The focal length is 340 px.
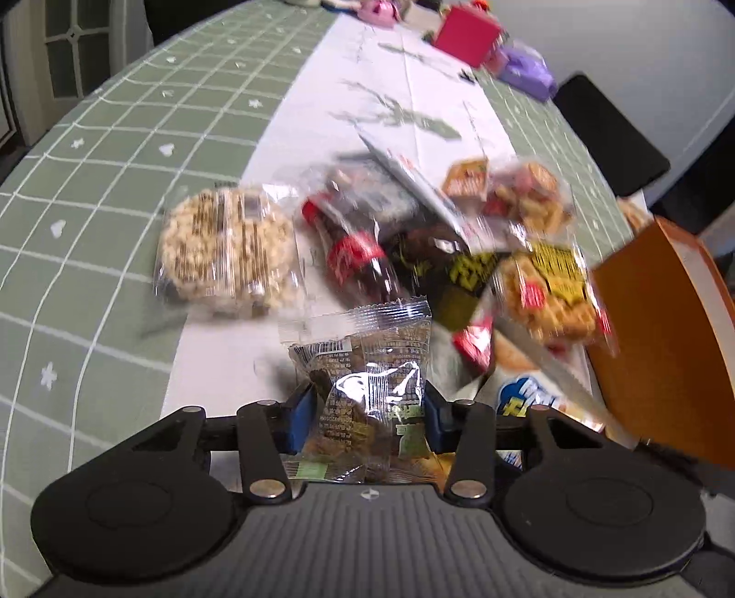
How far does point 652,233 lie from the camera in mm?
186

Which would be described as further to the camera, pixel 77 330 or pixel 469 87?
pixel 469 87

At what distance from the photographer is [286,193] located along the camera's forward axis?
0.227 meters

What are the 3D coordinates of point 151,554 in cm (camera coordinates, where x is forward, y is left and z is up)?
(3.6, 3.5, -3.9)

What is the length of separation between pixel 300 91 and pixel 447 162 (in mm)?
174

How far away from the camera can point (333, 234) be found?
7.61 inches

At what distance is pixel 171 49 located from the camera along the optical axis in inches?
11.77

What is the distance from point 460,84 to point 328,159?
389mm

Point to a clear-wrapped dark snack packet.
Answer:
(368,387)

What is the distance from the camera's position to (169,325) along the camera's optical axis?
0.158m

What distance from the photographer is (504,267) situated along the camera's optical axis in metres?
0.228

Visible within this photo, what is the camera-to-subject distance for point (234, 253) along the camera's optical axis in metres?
0.167

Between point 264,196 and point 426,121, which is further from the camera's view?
point 426,121

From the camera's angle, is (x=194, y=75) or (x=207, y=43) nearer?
(x=194, y=75)

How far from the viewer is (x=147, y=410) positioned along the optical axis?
134 mm

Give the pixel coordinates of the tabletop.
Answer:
(92, 206)

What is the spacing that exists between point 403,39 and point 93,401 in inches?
29.60

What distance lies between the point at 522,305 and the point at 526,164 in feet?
0.449

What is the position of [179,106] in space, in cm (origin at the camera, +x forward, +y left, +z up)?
(24.4, 17.7, 18.8)
